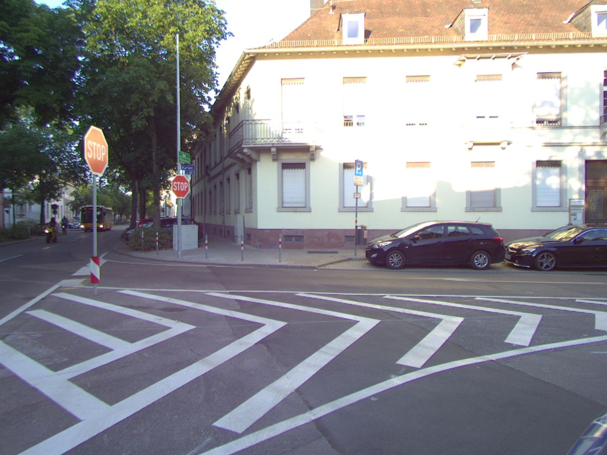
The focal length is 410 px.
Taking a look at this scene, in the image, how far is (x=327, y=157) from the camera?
58.2ft

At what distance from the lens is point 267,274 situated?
11.0m

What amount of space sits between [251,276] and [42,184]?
41416 mm

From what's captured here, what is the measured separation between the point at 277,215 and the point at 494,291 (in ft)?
35.0

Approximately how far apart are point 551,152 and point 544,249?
21.1ft

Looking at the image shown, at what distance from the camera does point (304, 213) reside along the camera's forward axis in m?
17.9

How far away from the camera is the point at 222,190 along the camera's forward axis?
25.6 metres

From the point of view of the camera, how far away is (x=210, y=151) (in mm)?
32442

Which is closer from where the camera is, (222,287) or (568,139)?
(222,287)

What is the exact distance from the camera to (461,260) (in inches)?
525

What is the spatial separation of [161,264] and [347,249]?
298 inches

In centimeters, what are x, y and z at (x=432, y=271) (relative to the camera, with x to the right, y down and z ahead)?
(377, 124, 1226)

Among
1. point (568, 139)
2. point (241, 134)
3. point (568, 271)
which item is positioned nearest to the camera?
point (568, 271)

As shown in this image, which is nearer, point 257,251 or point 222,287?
point 222,287

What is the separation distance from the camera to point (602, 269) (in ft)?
43.4

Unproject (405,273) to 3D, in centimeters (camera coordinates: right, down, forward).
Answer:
(284, 124, 1173)

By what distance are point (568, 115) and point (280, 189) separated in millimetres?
12300

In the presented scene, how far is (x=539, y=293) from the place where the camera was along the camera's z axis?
8.47m

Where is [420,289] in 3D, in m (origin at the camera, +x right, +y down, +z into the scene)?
(2.45, 1.26, 8.80)

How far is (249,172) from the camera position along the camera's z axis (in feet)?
65.3

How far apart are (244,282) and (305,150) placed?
31.1 ft

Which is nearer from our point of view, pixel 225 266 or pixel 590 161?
pixel 225 266

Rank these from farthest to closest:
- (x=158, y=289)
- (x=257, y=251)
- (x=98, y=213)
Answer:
(x=98, y=213) > (x=257, y=251) > (x=158, y=289)
